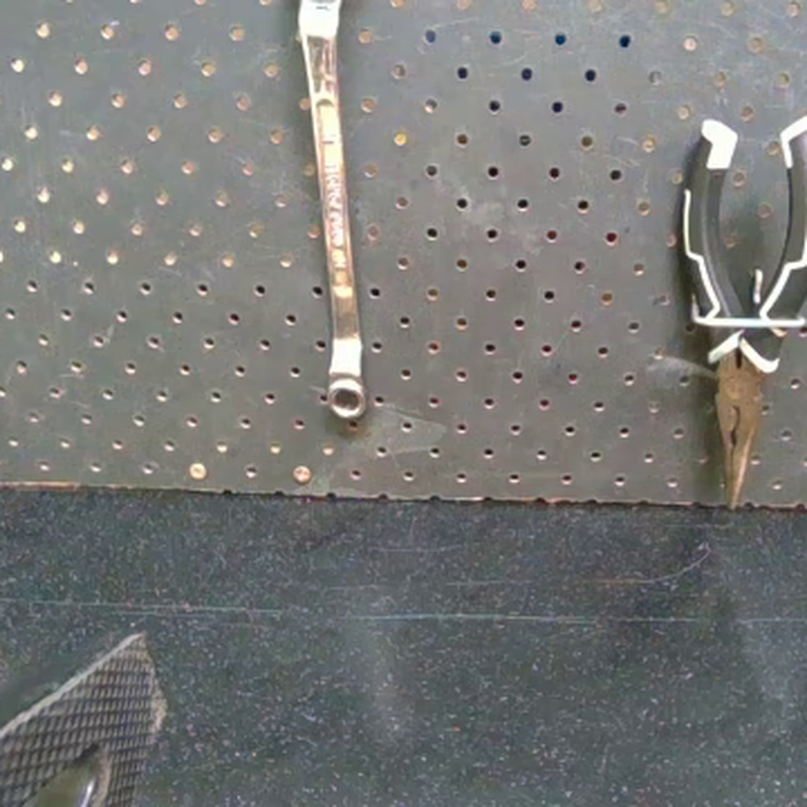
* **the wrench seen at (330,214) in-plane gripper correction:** 83 mm to the left, then 9 mm up
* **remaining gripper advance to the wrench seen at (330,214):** 238 mm
